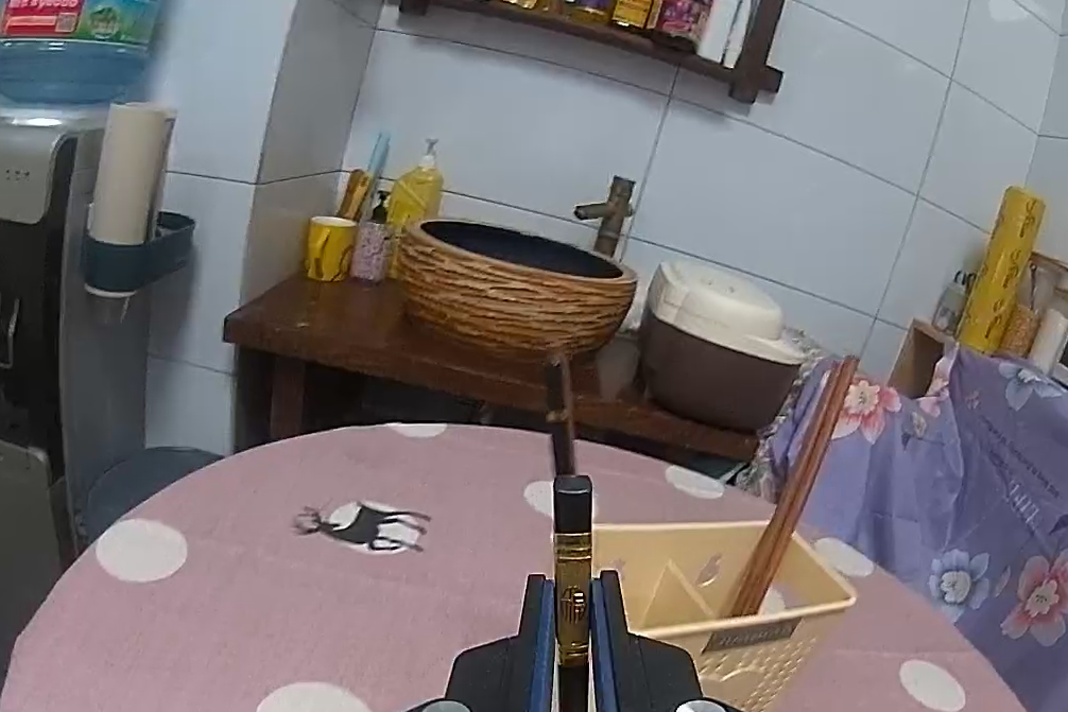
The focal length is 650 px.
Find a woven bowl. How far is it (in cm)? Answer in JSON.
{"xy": [509, 291], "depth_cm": 86.3}
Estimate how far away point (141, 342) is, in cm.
86.4
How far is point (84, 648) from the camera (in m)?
0.292
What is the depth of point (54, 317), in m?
0.609
